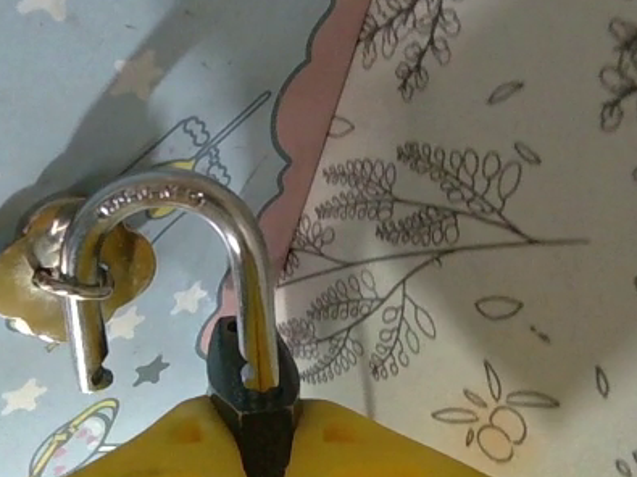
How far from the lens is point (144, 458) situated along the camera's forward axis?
0.075 m

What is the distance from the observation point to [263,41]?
0.091m

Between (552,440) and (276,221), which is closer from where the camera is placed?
(552,440)

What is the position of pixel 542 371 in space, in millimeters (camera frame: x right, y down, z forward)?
(27, 16, 81)

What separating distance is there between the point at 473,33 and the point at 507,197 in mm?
21

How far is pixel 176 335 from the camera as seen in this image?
114 mm

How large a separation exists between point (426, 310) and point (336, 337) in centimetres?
2.1

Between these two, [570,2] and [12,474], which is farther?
[12,474]

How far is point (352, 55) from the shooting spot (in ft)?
0.315

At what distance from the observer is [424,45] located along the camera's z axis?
0.282 ft

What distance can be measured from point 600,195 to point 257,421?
0.165 ft

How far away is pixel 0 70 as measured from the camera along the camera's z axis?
7.1cm

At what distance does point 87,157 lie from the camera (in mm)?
85

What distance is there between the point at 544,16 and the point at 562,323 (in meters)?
0.036

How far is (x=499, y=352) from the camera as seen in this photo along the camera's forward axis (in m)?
0.085

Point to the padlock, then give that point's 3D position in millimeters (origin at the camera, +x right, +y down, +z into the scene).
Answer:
(250, 298), at (-10, 8, 88)

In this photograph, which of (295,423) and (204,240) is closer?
(295,423)

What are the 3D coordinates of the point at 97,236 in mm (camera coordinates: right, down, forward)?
(-30, 0, 84)
